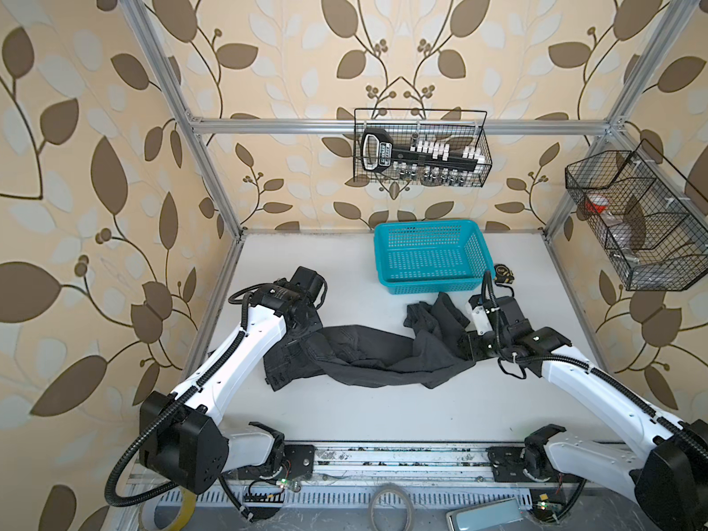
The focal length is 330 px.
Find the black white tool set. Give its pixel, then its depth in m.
(378, 153), 0.865 m
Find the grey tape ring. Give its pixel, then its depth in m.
(391, 485), 0.735 m
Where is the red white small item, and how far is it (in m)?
(597, 205), 0.823 m
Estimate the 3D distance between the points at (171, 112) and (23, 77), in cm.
38.2
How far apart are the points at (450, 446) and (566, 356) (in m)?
0.404
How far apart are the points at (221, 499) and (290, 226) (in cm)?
83.8
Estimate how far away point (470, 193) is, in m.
1.135
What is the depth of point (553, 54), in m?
0.810
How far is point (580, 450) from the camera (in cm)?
57.7
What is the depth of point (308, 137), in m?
0.978
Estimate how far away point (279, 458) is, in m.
0.683
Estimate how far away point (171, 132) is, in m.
0.896
